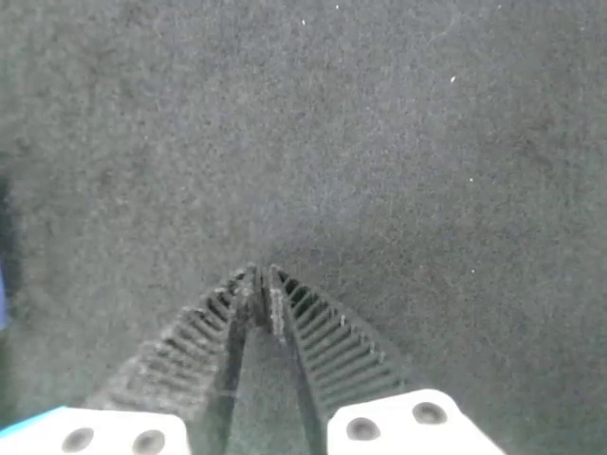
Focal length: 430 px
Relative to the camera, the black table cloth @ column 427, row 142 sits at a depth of 130 millimetres.
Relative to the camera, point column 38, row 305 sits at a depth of 125 millimetres.
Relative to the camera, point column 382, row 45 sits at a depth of 129 millimetres.
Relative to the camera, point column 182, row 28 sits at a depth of 125 millimetres.
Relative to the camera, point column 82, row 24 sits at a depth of 124 millimetres.
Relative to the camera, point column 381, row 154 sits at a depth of 129 millimetres.
